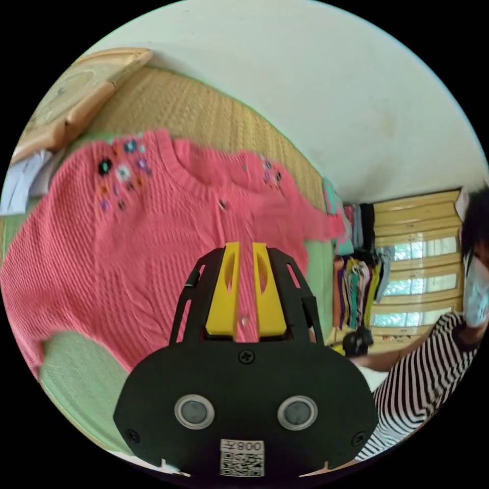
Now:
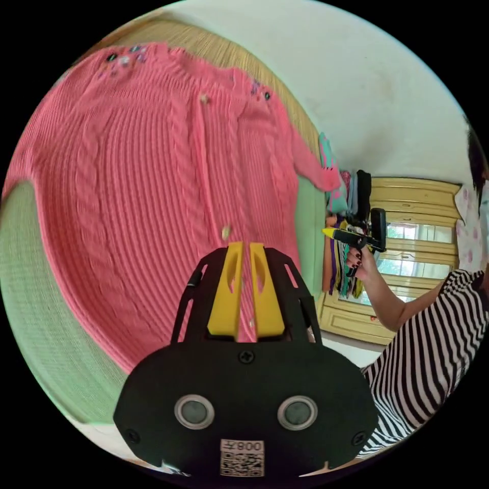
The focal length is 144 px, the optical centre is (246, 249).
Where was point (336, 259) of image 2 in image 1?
[344, 297]
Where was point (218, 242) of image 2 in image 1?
hidden
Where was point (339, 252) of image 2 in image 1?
[347, 291]
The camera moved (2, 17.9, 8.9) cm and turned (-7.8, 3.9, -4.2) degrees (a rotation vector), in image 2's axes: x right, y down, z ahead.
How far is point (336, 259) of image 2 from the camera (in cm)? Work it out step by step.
In image 1: (344, 297)
Lens distortion: too large to triangulate
Depth by eye ≈ 69.1 cm
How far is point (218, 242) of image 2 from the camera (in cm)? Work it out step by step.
In image 1: hidden, so can't triangulate
Depth by eye ≈ 20.2 cm
